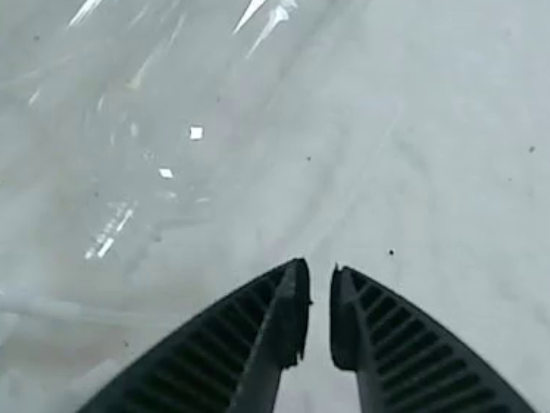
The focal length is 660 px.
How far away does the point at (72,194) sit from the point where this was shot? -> Somewhere near 6.7 in.
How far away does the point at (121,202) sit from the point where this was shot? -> Somewhere near 6.7 in.
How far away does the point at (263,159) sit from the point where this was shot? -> Somewhere near 7.0 in.
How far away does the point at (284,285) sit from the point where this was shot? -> Somewhere near 5.0 in.
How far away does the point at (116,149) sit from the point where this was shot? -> Somewhere near 6.9 in.
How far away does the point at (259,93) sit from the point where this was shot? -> Somewhere near 7.2 in.
